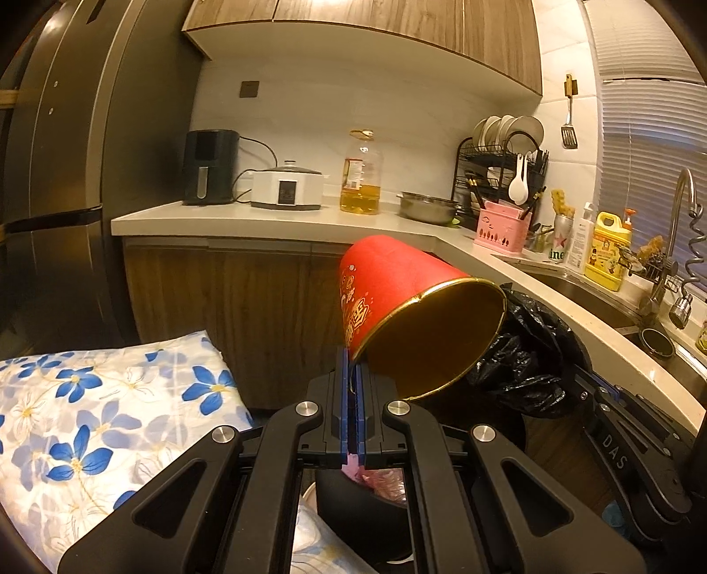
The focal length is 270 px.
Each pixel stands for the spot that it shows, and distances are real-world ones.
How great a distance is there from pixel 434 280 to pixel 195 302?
2.645 feet

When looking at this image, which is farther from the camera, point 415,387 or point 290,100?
point 290,100

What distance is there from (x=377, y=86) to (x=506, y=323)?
131.9 cm

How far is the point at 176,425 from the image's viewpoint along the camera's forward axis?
25.1 cm

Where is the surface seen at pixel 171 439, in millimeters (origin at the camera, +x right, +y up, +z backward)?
(-208, -174, -227)

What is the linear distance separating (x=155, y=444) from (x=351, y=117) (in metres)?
1.323

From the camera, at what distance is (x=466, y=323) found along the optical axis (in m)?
0.138

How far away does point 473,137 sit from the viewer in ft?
3.313

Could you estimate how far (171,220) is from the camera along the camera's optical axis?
0.615 meters

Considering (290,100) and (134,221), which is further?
(290,100)

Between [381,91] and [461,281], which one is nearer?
[461,281]

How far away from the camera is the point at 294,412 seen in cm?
7.5

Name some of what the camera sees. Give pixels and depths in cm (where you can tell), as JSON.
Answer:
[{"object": "blue-flowered cloth", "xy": [89, 406]}, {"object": "fridge", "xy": [58, 177]}, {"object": "red paper cup", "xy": [398, 300], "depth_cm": 10.5}, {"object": "oil bottle", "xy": [360, 177], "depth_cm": 98.2}, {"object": "air fryer", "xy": [210, 168], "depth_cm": 85.2}]

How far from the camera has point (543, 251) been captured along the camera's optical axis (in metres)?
0.912

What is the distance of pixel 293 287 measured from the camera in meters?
0.763

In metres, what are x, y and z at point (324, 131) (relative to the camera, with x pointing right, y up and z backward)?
(-0.124, 0.718, -1.092)

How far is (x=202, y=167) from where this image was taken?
32.28 inches

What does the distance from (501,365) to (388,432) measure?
10.8 cm
